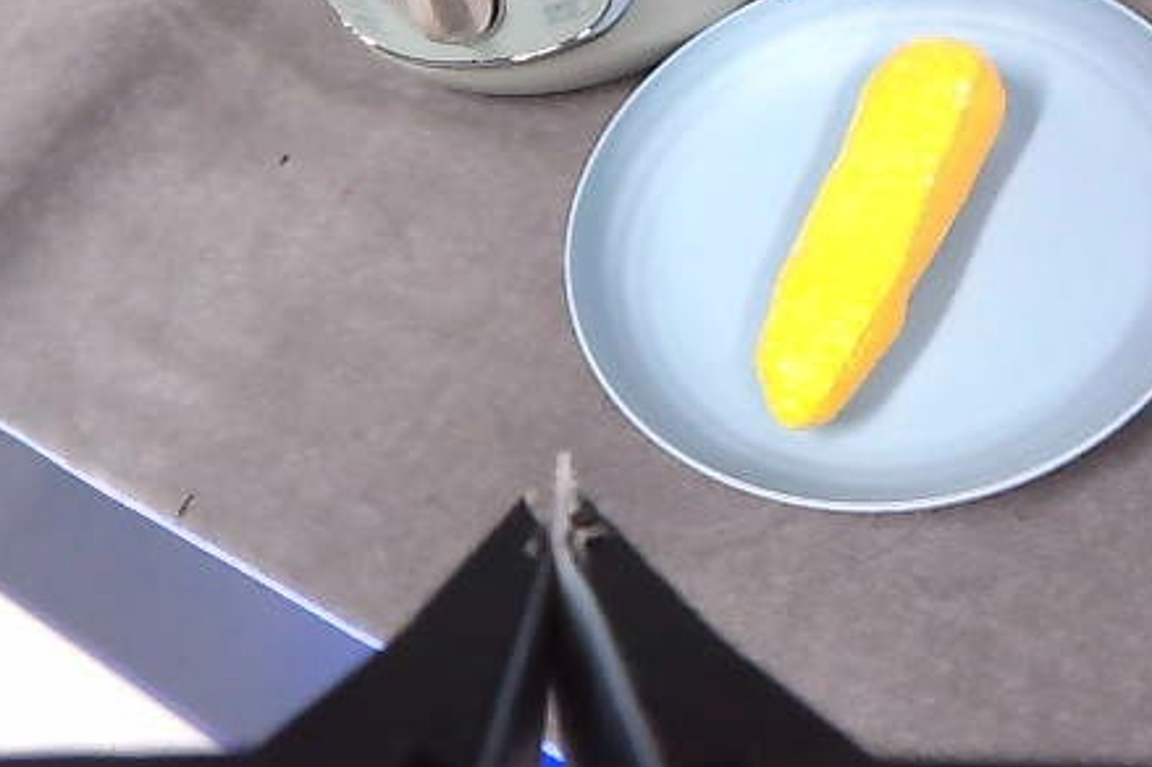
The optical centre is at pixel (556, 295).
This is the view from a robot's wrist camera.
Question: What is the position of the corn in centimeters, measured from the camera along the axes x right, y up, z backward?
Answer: (11.3, 5.5, -35.7)

